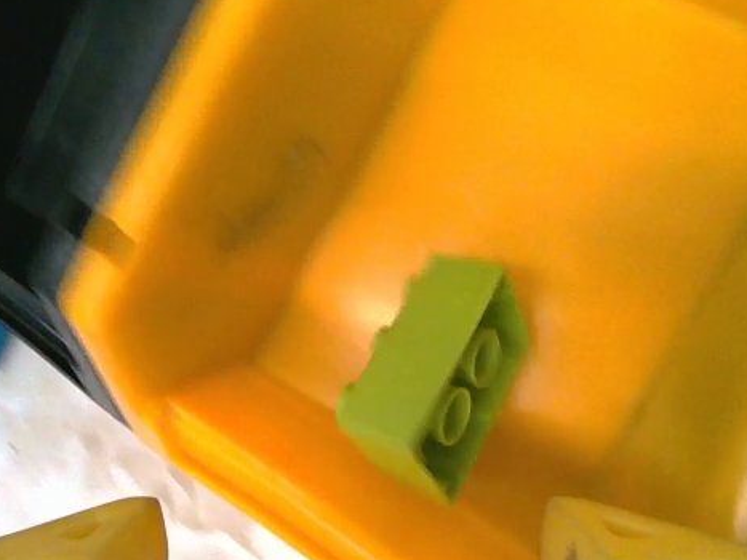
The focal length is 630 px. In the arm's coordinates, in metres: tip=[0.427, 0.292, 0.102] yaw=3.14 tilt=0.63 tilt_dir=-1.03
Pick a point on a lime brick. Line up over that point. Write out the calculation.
Lime brick: pixel (437, 373)
Going straight down, the gripper lands at: (428, 467)
Error right in the image: about 0.004 m
Error up in the image: about 0.021 m
Image right, in the arm's axes = (cos(yaw), sin(yaw)) = (cos(3.14), sin(3.14)) = (-1.000, 0.002)
Image up, in the arm's axes = (-sin(yaw), cos(yaw)) = (-0.002, -1.000)
Move = error right * image right + error up * image up = 0.004 * (-1.000, 0.002) + 0.021 * (-0.002, -1.000) = (-0.004, -0.021) m
Target = tip + move = (0.427, 0.292) + (-0.004, -0.021) = (0.423, 0.271) m
Distance to move = sqrt((-0.004)^2 + (-0.021)^2) = 0.021 m
Lined up before the move (within 0.02 m)? 0.021 >= 0.02, so no
